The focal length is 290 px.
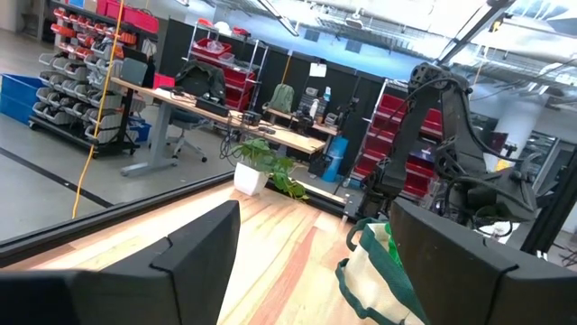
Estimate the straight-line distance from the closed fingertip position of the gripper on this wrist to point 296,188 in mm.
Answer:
670

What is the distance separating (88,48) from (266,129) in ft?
6.477

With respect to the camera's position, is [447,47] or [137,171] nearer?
[137,171]

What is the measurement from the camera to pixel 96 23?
2.696 m

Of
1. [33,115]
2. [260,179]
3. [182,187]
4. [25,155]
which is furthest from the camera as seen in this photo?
[33,115]

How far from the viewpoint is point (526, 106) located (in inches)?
159.86

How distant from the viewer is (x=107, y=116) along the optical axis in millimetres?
2680

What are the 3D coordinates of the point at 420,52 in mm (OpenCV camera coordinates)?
(1952, -1692, 4369)

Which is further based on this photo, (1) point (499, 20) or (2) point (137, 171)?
(1) point (499, 20)

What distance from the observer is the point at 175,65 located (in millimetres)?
4277

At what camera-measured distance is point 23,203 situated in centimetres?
181.4

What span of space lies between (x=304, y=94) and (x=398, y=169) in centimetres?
356.8

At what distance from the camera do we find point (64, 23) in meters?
2.760

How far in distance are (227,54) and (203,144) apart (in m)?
1.346

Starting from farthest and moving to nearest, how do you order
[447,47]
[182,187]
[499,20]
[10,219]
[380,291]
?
[447,47] → [499,20] → [10,219] → [182,187] → [380,291]

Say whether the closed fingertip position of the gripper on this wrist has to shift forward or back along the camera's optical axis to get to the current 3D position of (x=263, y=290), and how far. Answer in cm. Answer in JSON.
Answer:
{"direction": "forward", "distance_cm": 29.0}

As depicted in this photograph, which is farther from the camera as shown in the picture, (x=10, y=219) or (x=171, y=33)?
(x=171, y=33)

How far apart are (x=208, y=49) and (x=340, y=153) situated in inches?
94.02

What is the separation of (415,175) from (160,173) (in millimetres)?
3142

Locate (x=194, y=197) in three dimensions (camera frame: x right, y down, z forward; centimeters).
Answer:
(-20.3, 6.7, 61.3)

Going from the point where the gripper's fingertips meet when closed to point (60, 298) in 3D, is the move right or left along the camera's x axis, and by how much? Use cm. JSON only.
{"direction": "left", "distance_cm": 3.8}

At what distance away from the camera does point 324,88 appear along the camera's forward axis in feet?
13.553

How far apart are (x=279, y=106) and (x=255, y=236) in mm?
3594

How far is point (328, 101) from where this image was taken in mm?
4101

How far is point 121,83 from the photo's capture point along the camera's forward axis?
240.0 cm

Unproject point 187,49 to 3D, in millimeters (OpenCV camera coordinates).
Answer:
(-1498, -1684, 4220)

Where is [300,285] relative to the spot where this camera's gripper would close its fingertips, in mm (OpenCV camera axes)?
(4, 161, 325)
